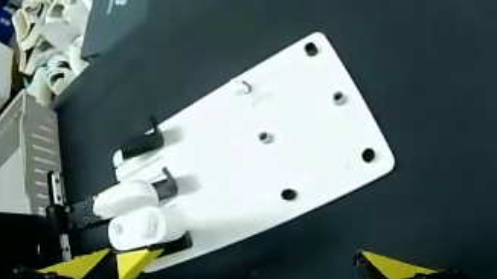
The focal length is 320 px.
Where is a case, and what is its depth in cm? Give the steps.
Location: (134, 214)
Edges: (141, 207), (151, 246)
Size in the image = √((151 − 141)² + (246 − 207)²) = 40 px
True size ≈ 2.5 cm
Distance from the camera = focal length × true size ÷ size in the image = 320 × 2.5 ÷ 40 = 20.0 cm
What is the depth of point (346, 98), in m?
0.29
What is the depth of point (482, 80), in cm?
23.7
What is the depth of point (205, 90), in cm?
37.0
